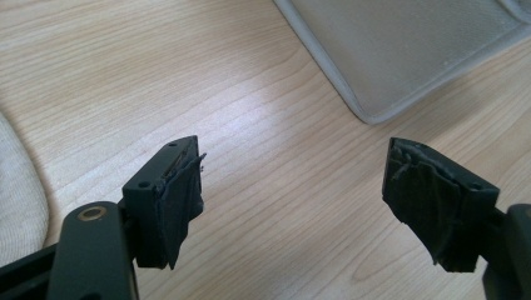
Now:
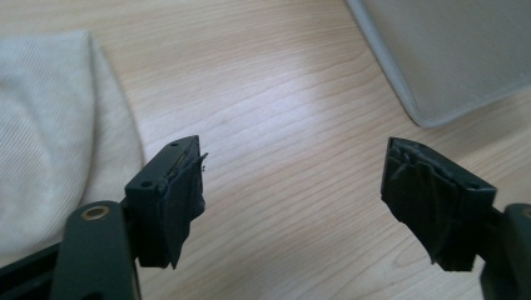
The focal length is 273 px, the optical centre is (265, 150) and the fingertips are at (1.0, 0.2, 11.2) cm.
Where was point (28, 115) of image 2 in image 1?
out of view
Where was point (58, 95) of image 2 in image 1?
out of view
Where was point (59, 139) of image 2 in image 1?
out of view
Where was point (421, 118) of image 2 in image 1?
[365, 115]
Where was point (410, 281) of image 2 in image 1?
[369, 297]
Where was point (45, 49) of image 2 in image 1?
out of view
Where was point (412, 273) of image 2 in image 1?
[372, 287]
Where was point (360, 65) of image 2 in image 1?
[294, 66]
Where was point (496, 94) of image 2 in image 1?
[427, 84]
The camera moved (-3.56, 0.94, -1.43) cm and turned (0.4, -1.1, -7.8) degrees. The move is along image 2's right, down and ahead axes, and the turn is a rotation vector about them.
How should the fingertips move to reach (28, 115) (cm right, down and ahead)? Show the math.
Same point in image 1: out of view, so can't triangulate
Estimated depth ≈ 11.8 cm
Right of the camera ≈ -10.4 cm
Down from the camera ≈ -1.5 cm
From the fingertips = (right, down, depth) - fingertips = (-10.4, -1.5, 11.8) - (1.0, 0.2, 11.2) = (-11.4, -1.7, 0.6) cm
If I closed now, would that point be between the fingertips? no
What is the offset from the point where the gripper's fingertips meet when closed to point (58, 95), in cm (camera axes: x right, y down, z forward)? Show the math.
Same point in image 1: out of view, so can't triangulate
Estimated depth ≈ 12.3 cm
Right of the camera ≈ -9.5 cm
Down from the camera ≈ -2.5 cm
From the fingertips = (right, down, depth) - fingertips = (-9.5, -2.5, 12.3) - (1.0, 0.2, 11.2) = (-10.5, -2.7, 1.1) cm
If I closed now, would that point be between the fingertips? no
